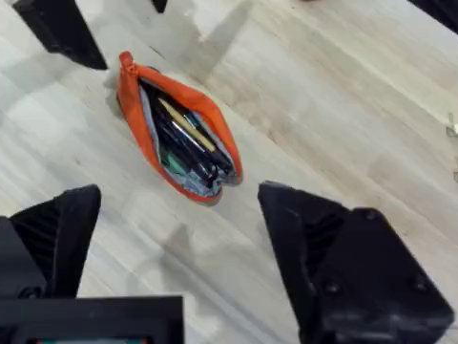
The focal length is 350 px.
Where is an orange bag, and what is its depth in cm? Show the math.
Pixel: (142, 82)
Opposite edges: (120, 72), (231, 183)
Span in pixels = √((231 − 120)² + (183 − 72)²) = 157 px
Actual span ≈ 21.7 cm
Depth = focal length × actual span / span in pixels = 350 × 21.7 / 157 = 48.4 cm
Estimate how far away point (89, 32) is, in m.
0.339
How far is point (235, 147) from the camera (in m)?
0.449
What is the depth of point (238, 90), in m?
0.538
